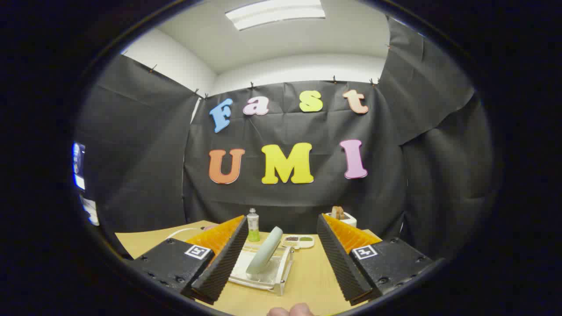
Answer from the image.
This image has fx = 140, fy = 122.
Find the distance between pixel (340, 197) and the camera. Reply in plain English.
The depth is 839 millimeters.

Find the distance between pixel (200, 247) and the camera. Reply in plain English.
The depth is 64 millimeters.

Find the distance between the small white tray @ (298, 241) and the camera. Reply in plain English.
The depth is 597 millimeters.

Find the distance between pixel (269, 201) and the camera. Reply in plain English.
The depth is 885 millimeters.

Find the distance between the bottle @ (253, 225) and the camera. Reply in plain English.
The depth is 618 millimeters.

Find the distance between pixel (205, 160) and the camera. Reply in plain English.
The depth is 1010 millimeters.

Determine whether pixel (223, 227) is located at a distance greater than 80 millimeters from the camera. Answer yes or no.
Yes.

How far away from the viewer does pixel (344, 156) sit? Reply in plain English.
Somewhere near 891 millimeters.

